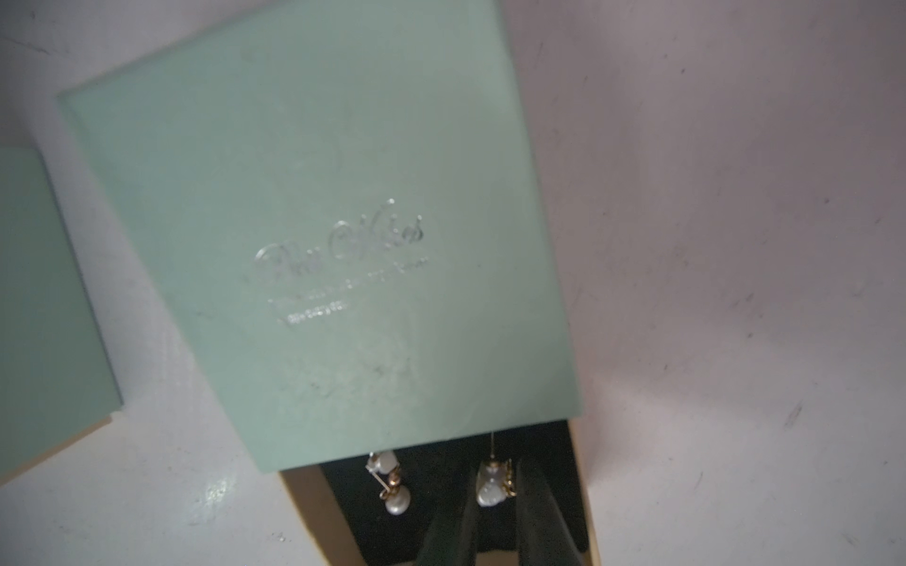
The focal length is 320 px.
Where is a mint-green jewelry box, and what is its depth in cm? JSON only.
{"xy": [309, 152], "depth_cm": 6.3}
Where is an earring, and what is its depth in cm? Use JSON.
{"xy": [382, 462], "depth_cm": 10.3}
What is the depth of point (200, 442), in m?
0.134
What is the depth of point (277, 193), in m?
0.066
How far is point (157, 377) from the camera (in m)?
0.126
